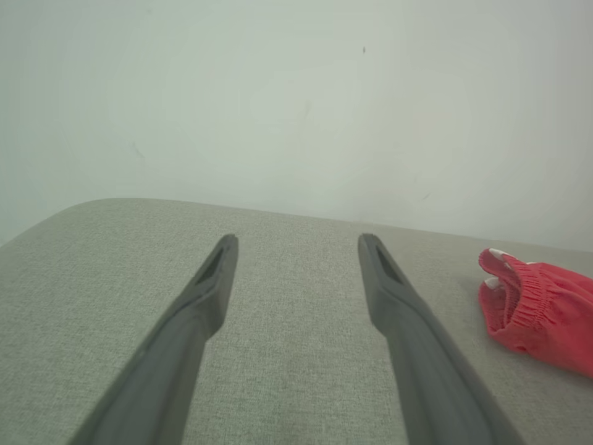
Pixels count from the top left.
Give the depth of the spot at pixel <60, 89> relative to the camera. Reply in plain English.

It's 54.7cm away.

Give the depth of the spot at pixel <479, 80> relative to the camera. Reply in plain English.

It's 53.3cm away.

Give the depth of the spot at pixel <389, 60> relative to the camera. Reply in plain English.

It's 52.4cm away.

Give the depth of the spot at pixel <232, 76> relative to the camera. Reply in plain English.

It's 53.7cm away.

